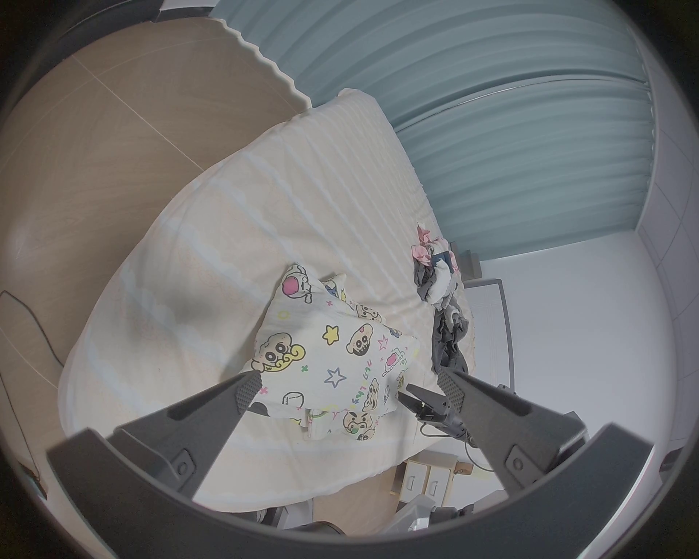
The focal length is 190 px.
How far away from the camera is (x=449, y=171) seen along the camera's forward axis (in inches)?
48.35

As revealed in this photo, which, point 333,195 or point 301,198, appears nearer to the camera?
point 301,198

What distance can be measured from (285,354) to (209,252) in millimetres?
131

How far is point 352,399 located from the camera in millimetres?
212

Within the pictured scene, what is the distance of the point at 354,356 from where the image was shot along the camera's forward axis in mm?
221

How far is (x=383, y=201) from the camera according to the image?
0.545m

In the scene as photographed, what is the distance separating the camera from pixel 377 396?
0.832 feet

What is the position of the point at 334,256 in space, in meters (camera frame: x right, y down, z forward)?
(-0.025, -0.041, 0.326)

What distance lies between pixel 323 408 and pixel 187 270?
0.203 m

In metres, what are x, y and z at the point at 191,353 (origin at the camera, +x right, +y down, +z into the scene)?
(-0.141, 0.066, 0.132)

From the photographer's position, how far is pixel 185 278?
143 mm

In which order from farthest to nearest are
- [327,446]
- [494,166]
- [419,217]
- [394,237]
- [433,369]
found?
[494,166] > [419,217] > [433,369] > [394,237] > [327,446]

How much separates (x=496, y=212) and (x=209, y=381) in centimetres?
204.8

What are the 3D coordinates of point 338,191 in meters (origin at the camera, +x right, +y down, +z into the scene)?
(-0.023, -0.183, 0.371)

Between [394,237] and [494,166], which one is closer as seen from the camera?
[394,237]

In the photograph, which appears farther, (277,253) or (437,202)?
(437,202)

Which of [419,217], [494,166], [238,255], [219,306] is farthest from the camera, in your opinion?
[494,166]

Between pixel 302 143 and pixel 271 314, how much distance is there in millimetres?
324

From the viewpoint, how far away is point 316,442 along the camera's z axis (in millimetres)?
208

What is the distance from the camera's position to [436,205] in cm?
153.0

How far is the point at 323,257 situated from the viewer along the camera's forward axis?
0.996 feet

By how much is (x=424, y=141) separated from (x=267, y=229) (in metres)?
1.410

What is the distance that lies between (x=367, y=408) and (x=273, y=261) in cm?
23.7
